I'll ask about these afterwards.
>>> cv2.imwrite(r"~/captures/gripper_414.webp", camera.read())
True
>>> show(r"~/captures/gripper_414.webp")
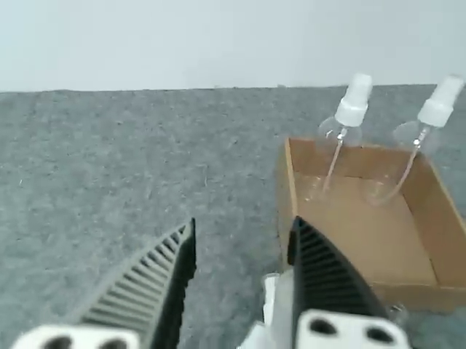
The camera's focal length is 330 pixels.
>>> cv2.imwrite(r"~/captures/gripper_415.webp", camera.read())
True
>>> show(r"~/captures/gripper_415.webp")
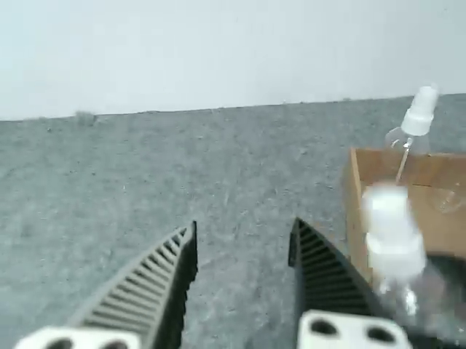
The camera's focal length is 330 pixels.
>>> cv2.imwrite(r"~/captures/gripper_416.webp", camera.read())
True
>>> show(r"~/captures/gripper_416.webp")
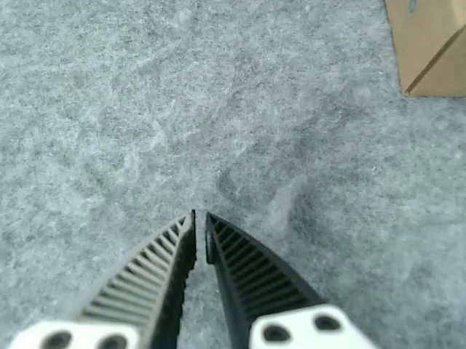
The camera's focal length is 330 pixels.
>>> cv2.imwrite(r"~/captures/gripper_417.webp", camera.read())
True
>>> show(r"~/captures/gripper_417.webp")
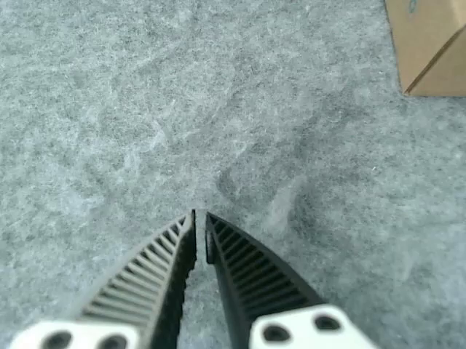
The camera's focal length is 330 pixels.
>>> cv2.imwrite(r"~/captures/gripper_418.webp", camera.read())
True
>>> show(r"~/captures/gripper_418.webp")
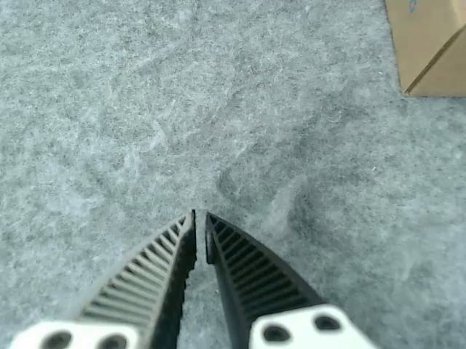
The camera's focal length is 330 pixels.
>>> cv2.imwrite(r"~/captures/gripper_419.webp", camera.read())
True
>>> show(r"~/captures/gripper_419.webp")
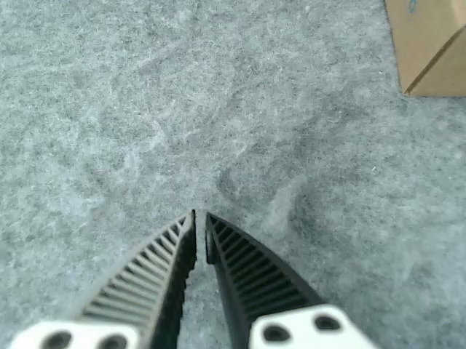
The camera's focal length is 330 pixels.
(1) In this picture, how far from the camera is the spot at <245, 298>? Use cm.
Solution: 8.7 cm, roughly.
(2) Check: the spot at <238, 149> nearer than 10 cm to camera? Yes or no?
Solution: no
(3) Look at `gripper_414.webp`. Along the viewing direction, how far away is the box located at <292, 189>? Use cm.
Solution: Looks like 32.6 cm.
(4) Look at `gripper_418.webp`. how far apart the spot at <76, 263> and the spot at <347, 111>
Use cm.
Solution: My estimate is 15.1 cm.
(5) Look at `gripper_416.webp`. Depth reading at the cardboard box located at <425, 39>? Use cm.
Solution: The depth is 15.0 cm.
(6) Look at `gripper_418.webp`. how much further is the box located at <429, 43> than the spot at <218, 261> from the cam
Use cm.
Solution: The box located at <429, 43> is farther by 3.8 cm.
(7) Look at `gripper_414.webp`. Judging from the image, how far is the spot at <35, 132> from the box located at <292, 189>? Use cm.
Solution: approx 33.2 cm
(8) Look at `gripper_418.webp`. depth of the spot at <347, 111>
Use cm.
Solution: Roughly 17.1 cm from the viewpoint.
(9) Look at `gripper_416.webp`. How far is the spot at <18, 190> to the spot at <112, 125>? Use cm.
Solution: They're about 5.5 cm apart.
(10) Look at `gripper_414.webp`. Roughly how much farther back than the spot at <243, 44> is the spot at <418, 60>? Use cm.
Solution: 7.8 cm, approximately.
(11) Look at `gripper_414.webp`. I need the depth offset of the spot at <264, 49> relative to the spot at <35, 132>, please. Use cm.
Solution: That's about 7.9 cm.
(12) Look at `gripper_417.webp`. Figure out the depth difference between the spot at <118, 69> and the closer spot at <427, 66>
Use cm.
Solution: My estimate is 3.4 cm.
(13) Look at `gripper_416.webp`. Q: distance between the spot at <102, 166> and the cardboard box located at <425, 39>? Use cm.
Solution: Best guess: 16.4 cm.
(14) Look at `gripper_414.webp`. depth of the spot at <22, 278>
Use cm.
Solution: Looks like 29.6 cm.
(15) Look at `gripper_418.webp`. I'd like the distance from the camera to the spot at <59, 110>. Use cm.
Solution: Maybe 17.6 cm.
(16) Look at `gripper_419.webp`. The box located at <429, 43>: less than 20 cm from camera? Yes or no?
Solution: yes
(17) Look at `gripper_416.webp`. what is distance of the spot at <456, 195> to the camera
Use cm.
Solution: 15.4 cm from the camera.
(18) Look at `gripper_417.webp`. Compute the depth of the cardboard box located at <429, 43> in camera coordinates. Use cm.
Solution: It's roughly 14.7 cm from the lens.
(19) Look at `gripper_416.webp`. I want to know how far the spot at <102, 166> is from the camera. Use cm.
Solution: The camera is 16.4 cm from the spot at <102, 166>.
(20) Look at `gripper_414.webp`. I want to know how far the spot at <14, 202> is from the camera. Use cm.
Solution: 34.8 cm.
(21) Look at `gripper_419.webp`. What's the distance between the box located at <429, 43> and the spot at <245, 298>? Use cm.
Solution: It's about 13.7 cm.
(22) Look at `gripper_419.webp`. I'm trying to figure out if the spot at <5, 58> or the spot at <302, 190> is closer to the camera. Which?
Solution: Should be the spot at <302, 190>.
